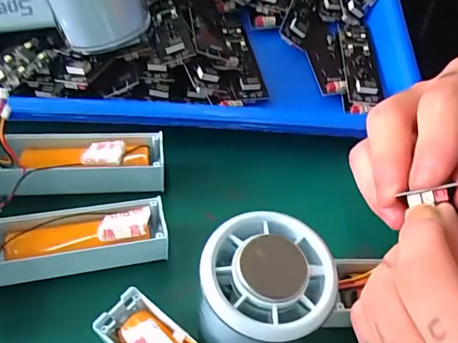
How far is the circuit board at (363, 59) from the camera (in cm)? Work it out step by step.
Edges: (354, 24), (368, 104)
Actual span ≈ 5.6 cm
Span in the image = √((368 - 354)² + (104 - 24)²) = 81 px
Focal length ≈ 460 px
Distance = focal length × actual span / span in the image = 460 × 5.6 / 81 = 31.8 cm
